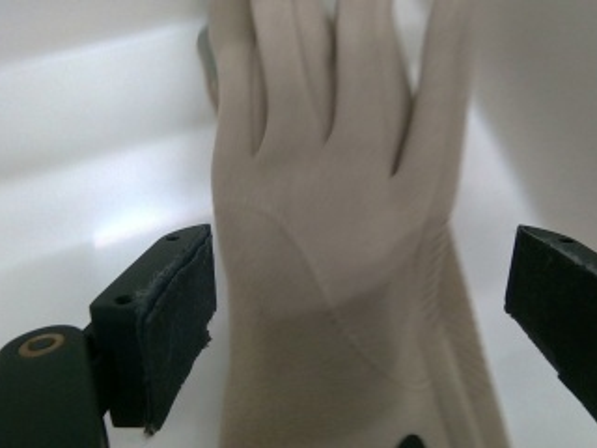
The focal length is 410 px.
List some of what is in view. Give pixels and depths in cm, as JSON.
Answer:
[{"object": "pale beige rubber glove", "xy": [342, 232], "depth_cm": 15.7}]

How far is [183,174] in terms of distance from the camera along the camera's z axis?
6.48 inches

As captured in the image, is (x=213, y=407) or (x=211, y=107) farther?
(x=211, y=107)

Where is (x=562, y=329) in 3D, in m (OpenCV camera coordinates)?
(0.051, 0.021, 0.075)

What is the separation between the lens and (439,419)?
0.131m

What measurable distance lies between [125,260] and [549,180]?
178 millimetres

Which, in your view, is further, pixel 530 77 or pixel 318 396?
pixel 530 77

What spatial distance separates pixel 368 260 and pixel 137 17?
0.444ft

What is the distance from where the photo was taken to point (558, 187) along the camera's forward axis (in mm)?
169

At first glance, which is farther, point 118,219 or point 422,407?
point 118,219

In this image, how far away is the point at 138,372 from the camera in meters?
0.066

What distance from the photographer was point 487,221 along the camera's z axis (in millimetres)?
164

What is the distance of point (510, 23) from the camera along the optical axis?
0.619 feet

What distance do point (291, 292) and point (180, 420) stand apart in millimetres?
56

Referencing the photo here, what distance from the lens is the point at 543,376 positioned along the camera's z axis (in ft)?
0.490

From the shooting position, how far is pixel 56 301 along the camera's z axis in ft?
0.495

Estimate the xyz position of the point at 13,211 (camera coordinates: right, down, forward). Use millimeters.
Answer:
(-106, -5, 158)

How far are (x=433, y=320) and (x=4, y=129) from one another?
0.181 meters
